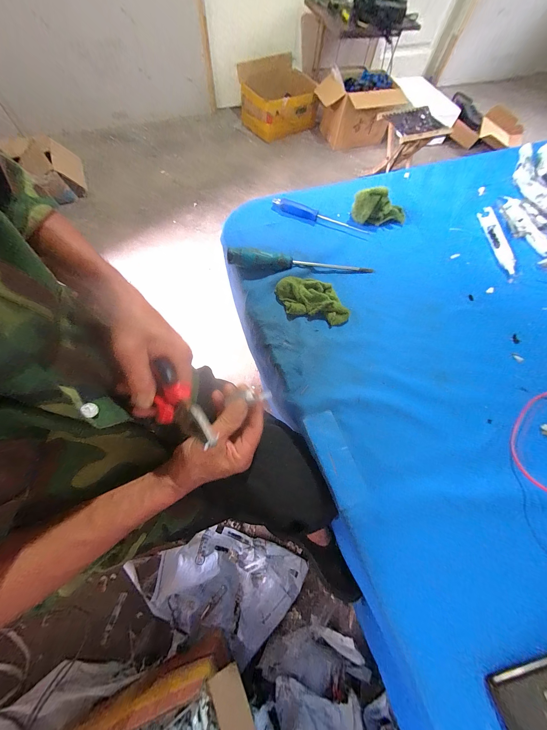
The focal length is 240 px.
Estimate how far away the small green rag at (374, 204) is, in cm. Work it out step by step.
Opposite edges: (350, 212), (404, 212)
Physical size parallel to the image plane ~ 10.2 cm
Size in the image = 404 - 350 = 54 px
Distance = focal length * physical size / size in the image = 240 * 10.2 / 54 = 45.3 cm
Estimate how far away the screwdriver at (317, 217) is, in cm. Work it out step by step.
Opposite edges: (272, 201), (368, 233)
Physical size parallel to the image plane ~ 19.4 cm
Size in the image = sqrt((368 - 272)**2 + (233 - 201)**2) = 101 px
Distance = focal length * physical size / size in the image = 240 * 19.4 / 101 = 46.1 cm
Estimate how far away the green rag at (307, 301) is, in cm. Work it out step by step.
Opposite edges: (275, 295), (348, 310)
Physical size parallel to the image plane ~ 12.0 cm
Size in the image = sqrt((348 - 275)**2 + (310 - 295)**2) = 75 px
Distance = focal length * physical size / size in the image = 240 * 12.0 / 75 = 38.4 cm
